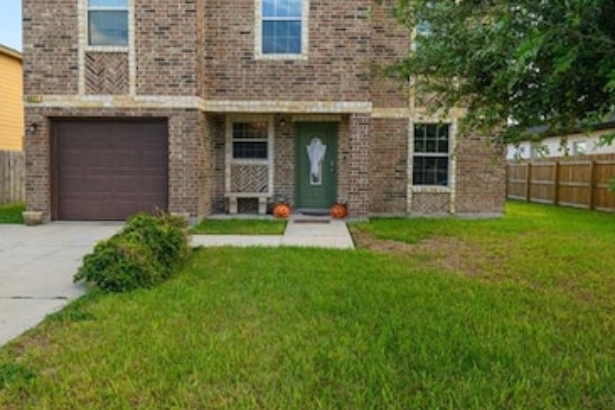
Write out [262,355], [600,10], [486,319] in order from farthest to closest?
1. [486,319]
2. [262,355]
3. [600,10]

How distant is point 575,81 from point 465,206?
9697mm

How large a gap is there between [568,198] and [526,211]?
295 centimetres

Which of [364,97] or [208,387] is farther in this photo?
[364,97]

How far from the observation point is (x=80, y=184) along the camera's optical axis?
11.4m

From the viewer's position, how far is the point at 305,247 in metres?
8.26

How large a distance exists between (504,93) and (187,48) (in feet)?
26.1

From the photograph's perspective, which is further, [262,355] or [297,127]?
[297,127]

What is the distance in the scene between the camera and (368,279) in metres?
6.22

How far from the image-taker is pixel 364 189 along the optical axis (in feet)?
38.0

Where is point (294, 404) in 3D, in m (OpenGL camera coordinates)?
(-0.08, -1.19, -3.12)

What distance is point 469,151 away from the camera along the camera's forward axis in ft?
41.6

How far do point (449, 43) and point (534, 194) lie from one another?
17110 mm

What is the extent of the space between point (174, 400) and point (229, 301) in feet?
6.89

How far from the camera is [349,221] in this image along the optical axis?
11.5m

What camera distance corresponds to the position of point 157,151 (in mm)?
11265

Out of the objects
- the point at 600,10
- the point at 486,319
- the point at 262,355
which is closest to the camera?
the point at 600,10

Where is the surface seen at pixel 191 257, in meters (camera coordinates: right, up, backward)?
(-1.65, -0.74, -7.30)

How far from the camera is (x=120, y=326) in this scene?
14.8ft

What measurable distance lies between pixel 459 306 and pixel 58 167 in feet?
31.1

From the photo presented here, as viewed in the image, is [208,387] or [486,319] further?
[486,319]

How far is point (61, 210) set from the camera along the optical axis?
11384mm

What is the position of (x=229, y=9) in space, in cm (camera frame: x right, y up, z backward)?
(-173, 436, -1140)
